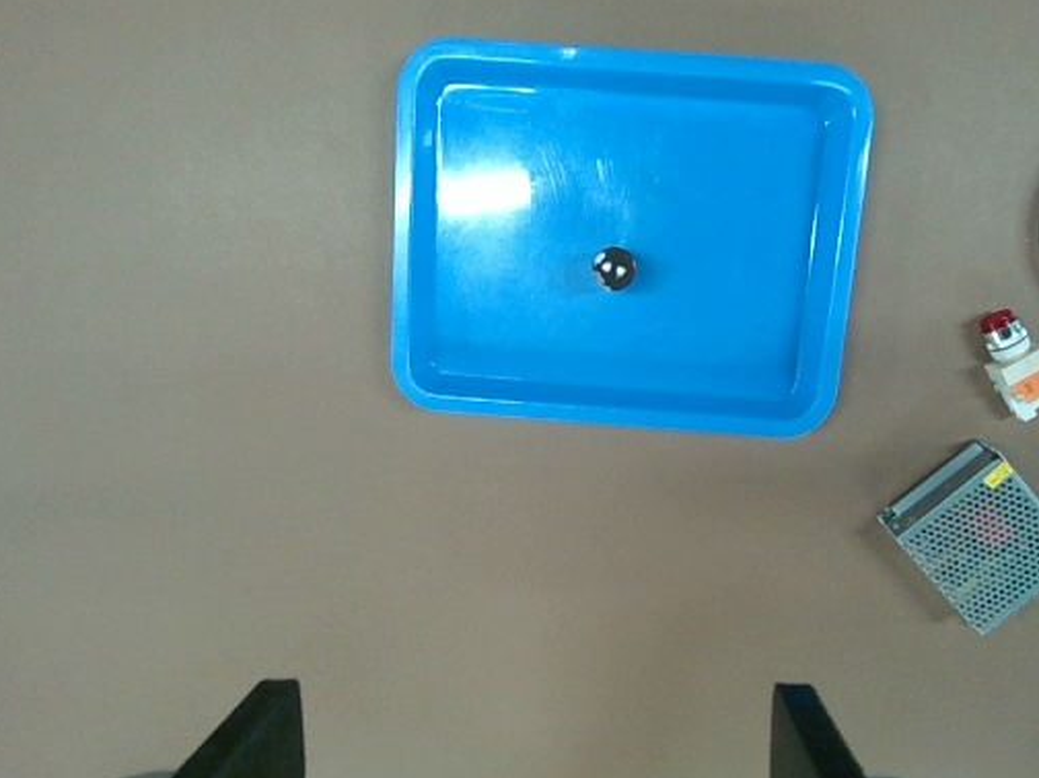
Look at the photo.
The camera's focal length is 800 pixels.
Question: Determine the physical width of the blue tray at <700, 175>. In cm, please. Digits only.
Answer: 33.1

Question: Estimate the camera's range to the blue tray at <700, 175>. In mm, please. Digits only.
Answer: 588

